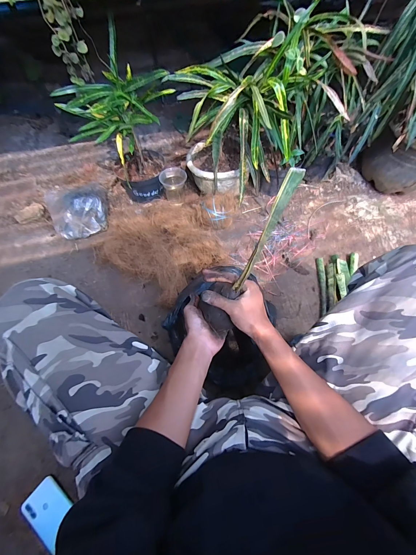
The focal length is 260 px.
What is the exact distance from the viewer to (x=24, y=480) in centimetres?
57.2

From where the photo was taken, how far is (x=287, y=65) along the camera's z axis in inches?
22.99

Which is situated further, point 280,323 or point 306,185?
point 306,185

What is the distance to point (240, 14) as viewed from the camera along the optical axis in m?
1.041

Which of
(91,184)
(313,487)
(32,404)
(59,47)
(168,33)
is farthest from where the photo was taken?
(168,33)

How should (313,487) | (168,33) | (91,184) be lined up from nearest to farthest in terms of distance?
(313,487) < (91,184) < (168,33)

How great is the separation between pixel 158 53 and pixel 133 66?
117 mm

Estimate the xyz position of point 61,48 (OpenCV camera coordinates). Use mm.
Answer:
(-328, -511, 581)

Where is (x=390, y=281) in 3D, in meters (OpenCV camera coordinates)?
(0.273, 0.006, 0.389)

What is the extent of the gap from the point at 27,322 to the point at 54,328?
1.50 inches

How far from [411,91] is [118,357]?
0.887 metres

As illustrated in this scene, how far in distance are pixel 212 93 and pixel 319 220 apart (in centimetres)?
51.7

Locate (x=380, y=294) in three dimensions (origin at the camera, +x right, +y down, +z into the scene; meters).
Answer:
(0.258, 0.025, 0.387)

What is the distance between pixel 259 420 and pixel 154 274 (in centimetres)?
50.2

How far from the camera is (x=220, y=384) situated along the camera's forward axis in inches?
24.55

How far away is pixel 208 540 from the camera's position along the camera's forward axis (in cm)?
26.8

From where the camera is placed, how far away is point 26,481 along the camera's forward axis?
1.871 ft

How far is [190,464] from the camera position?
0.345 meters

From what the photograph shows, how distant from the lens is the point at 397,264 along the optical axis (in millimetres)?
400

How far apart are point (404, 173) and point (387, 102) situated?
0.261m

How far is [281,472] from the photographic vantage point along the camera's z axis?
316mm

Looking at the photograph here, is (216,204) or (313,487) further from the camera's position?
(216,204)

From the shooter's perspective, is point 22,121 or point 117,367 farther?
point 22,121
